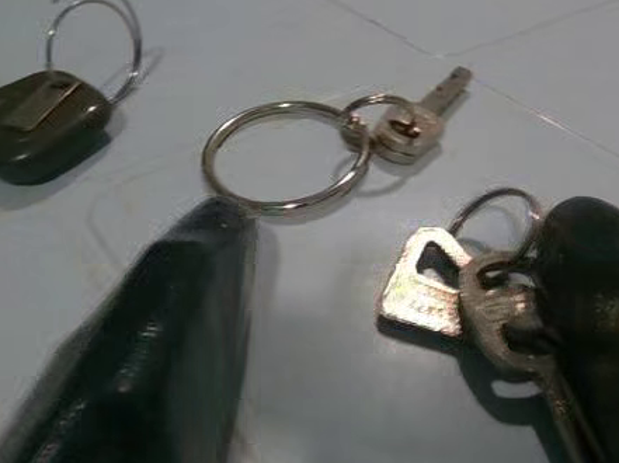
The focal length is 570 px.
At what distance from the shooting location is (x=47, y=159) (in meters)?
0.135

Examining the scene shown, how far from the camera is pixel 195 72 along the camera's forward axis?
170 millimetres

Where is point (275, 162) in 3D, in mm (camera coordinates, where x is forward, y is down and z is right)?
(138, -17, -8)

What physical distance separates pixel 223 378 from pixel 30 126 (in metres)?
0.086

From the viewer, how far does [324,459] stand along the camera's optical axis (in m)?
0.091

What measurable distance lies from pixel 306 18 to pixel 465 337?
0.434 feet

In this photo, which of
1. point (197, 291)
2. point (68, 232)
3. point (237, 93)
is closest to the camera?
point (197, 291)

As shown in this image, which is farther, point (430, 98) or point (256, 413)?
point (430, 98)

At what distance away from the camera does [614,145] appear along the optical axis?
13.6 centimetres

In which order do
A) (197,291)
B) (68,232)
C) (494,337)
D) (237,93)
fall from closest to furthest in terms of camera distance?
1. (197,291)
2. (494,337)
3. (68,232)
4. (237,93)

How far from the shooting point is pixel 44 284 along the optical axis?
4.69 inches

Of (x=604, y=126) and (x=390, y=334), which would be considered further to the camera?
(x=604, y=126)

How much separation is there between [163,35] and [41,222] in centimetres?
8.5

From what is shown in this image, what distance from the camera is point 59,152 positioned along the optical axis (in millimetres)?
136

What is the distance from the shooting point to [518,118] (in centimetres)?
14.5

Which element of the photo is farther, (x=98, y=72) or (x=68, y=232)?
(x=98, y=72)

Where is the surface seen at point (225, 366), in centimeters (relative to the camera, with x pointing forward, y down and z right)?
(8.9, 2.0, -1.3)

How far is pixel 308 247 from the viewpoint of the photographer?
0.394 feet

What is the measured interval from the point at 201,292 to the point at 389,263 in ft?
0.165

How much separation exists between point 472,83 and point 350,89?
0.035m

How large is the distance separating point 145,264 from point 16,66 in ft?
0.442

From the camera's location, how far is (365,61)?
170mm

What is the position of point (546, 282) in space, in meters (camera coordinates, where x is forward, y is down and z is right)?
(0.098, 0.009, 0.041)
